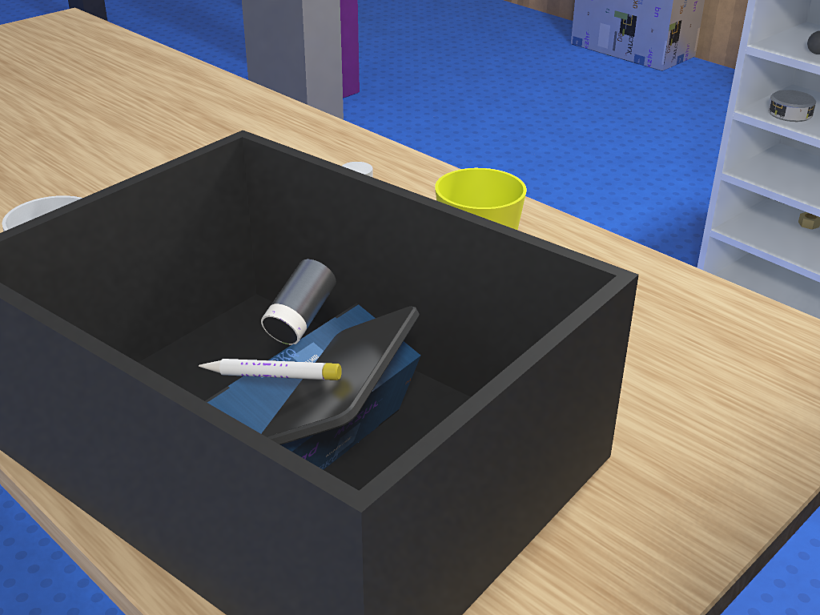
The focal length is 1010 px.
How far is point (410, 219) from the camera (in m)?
0.814
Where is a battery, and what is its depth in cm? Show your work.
Pixel: (299, 302)
Edges: (274, 338), (323, 265)
Apparent size = √((323 - 274)² + (338 - 265)²) = 88 px
Real size ≈ 6.8 cm
Depth = focal length · real size / apparent size = 1010 · 6.8 / 88 = 78.0 cm
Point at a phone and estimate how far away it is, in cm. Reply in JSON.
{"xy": [355, 381], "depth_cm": 66.4}
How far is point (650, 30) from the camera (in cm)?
331.3
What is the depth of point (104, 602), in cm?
147.4
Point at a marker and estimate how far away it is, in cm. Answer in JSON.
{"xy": [275, 369], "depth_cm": 68.8}
